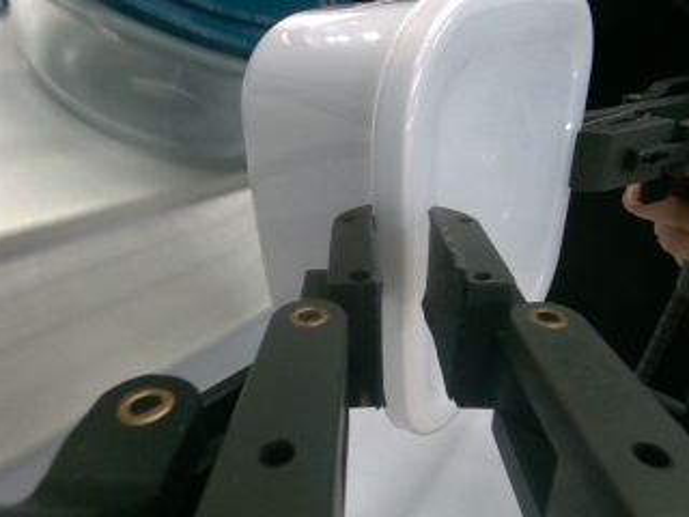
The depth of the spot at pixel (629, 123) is 17.1 cm.
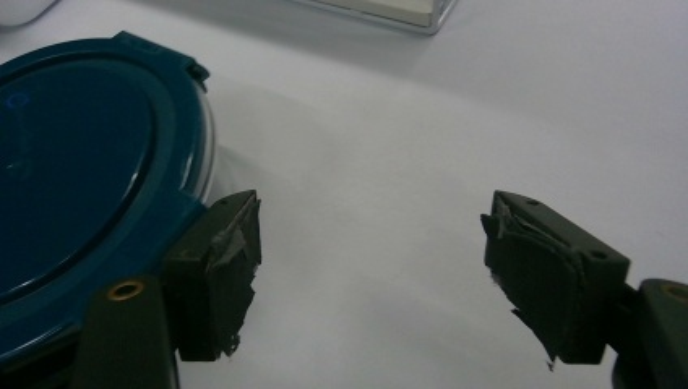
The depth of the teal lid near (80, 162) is 13.2 cm.
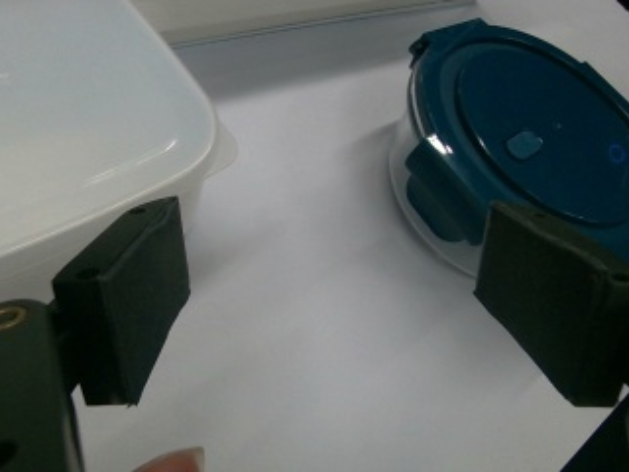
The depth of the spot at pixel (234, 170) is 22.4 cm.
